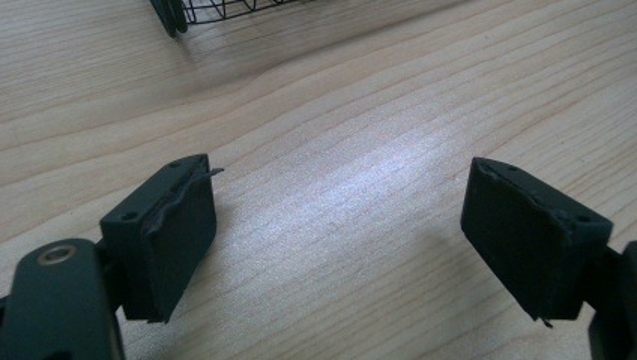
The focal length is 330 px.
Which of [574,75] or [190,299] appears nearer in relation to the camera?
[190,299]

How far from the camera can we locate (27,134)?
113 millimetres

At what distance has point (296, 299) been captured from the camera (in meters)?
0.098

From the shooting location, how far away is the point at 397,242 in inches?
4.29

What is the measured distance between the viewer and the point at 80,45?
131 mm

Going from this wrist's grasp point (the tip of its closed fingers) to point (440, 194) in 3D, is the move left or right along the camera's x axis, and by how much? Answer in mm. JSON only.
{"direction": "right", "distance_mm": 35}

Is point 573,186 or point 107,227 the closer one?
point 107,227

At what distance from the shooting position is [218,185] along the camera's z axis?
0.367 feet

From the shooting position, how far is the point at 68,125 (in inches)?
4.55

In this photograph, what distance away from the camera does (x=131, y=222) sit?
0.199 feet

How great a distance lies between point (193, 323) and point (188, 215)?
3.7cm

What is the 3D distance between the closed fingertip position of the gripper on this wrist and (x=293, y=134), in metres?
0.030

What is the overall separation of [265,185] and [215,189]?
0.017m

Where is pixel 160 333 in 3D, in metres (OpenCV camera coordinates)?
(-0.045, 0.043, 0.091)

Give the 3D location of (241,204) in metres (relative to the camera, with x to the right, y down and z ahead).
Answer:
(-0.026, 0.008, 0.110)

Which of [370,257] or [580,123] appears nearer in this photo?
[370,257]

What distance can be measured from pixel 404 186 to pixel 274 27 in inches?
3.63

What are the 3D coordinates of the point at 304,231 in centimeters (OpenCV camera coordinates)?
(-0.5, 1.7, 10.8)

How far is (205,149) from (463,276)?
0.323 ft

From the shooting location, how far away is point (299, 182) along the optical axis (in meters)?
0.115

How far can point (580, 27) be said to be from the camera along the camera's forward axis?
0.168 meters

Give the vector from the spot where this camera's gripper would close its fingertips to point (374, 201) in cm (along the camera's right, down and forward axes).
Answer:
(1.0, 0.6, 0.3)

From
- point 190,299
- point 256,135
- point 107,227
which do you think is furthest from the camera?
point 256,135

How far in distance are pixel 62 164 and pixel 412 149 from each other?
0.124 metres

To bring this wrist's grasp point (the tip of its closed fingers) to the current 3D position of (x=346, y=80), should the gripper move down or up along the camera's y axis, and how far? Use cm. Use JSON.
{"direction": "up", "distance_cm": 4.4}

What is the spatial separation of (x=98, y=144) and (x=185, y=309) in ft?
0.217

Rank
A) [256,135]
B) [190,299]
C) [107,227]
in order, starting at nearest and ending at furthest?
[107,227] < [190,299] < [256,135]
